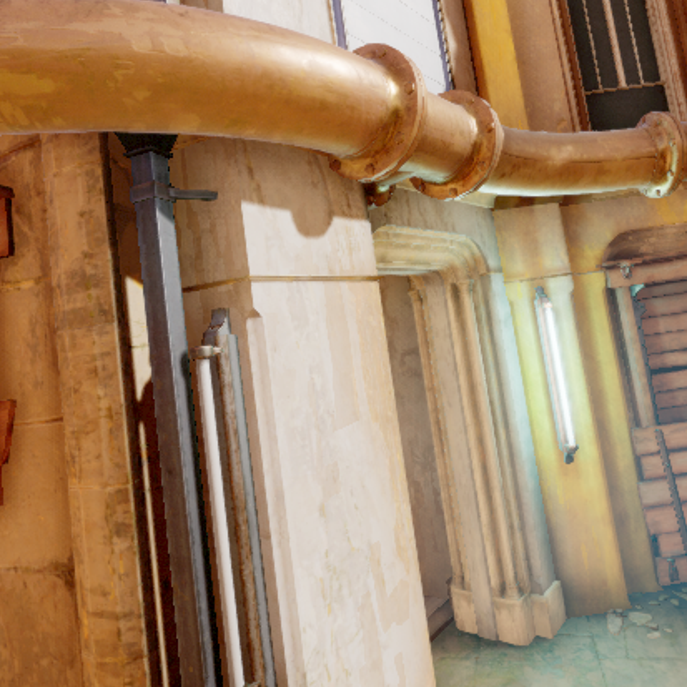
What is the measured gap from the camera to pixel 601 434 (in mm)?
5310

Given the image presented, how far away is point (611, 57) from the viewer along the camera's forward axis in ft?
18.9

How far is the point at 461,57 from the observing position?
16.6 feet

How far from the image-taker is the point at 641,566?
5.31 m

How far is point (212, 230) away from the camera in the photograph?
103 inches

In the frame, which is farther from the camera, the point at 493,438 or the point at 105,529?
the point at 493,438

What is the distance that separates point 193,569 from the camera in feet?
7.79

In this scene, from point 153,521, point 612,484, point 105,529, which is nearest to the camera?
point 105,529

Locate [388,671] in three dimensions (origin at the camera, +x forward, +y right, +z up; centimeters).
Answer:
(300, 25, -170)

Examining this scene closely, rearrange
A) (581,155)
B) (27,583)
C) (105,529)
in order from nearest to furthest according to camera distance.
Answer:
(105,529) → (27,583) → (581,155)

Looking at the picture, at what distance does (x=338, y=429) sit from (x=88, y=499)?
1.19 m

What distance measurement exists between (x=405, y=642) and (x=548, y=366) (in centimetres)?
287

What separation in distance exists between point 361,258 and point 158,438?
151 cm

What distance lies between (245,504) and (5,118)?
1.85 m

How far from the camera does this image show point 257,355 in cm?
258

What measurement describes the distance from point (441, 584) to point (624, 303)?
11.3 feet

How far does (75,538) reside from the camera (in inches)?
99.9

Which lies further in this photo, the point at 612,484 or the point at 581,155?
the point at 612,484

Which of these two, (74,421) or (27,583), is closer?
(74,421)

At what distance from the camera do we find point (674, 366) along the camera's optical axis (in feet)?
18.4

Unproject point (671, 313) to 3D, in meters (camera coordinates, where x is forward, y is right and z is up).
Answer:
(5.62, 3.57, 0.34)

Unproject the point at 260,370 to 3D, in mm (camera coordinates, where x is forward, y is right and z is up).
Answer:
(2583, -390, -112)

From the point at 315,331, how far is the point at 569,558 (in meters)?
3.80
